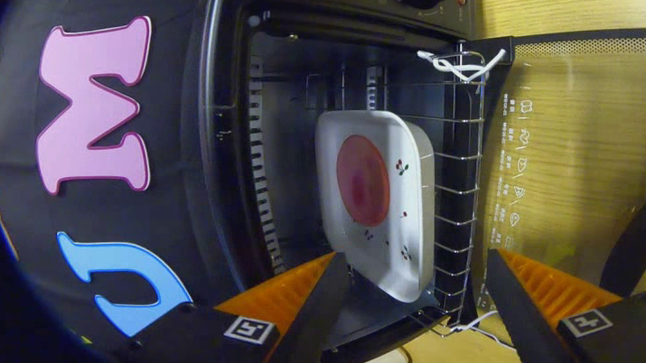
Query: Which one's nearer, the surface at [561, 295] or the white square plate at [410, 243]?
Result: surface at [561, 295]
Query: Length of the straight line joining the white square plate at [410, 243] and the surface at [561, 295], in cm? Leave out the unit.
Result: 10.7
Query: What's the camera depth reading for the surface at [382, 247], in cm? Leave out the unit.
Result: 21.6
